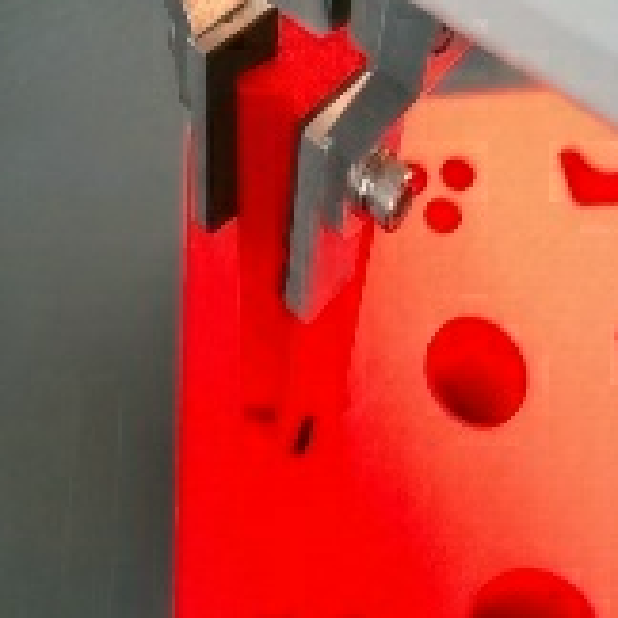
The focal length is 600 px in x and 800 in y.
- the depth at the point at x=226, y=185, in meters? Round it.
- 0.14 meters
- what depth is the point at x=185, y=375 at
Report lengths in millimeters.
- 219 millimeters
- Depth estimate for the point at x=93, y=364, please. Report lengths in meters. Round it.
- 0.28 meters
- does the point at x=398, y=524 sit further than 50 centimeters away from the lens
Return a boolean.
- False
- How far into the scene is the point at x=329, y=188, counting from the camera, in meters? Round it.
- 0.12 meters
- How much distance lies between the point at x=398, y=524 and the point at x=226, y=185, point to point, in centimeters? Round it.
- 10 centimeters
